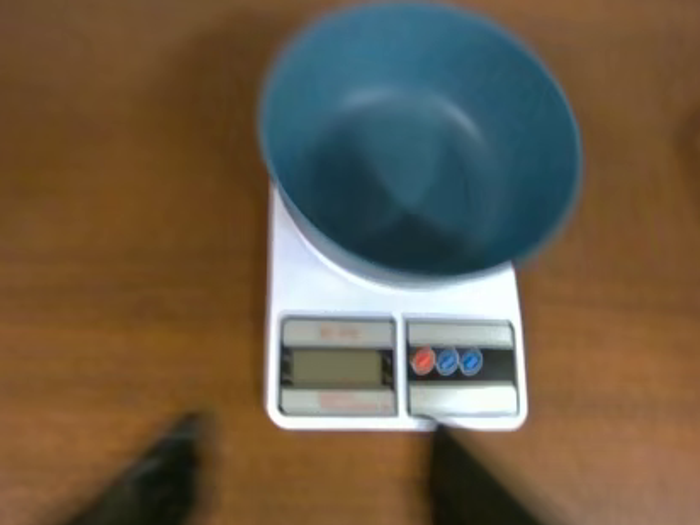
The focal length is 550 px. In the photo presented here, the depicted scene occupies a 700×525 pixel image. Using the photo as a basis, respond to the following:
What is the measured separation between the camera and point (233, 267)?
34.8 cm

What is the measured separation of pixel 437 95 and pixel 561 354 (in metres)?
0.18

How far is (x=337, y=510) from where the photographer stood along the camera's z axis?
1.016 ft

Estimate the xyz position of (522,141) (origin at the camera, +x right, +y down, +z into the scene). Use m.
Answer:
(0.100, -0.071, 0.325)

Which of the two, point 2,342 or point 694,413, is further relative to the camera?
point 694,413

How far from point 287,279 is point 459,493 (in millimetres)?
261

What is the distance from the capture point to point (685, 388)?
1.216 feet

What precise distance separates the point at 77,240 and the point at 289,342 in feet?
0.49

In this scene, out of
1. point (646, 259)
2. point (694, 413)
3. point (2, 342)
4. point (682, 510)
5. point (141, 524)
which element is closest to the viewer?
point (141, 524)

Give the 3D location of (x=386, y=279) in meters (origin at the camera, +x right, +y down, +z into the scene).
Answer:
(0.017, 0.008, 0.270)

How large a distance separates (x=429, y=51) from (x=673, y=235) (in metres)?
0.23

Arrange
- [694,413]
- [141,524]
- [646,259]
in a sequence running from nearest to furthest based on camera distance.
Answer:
[141,524]
[694,413]
[646,259]

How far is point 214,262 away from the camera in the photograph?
1.139ft

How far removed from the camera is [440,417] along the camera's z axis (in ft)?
1.06

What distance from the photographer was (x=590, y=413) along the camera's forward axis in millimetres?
354

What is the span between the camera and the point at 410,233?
0.33 metres

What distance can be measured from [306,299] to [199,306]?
6.8 centimetres

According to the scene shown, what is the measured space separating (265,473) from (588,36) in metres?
0.43

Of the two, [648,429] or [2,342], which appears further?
[648,429]

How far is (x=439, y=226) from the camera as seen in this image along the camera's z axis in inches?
13.22

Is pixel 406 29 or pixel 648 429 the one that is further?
pixel 648 429

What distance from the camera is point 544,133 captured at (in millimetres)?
311

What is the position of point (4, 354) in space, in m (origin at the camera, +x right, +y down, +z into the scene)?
(-0.199, 0.053, 0.308)
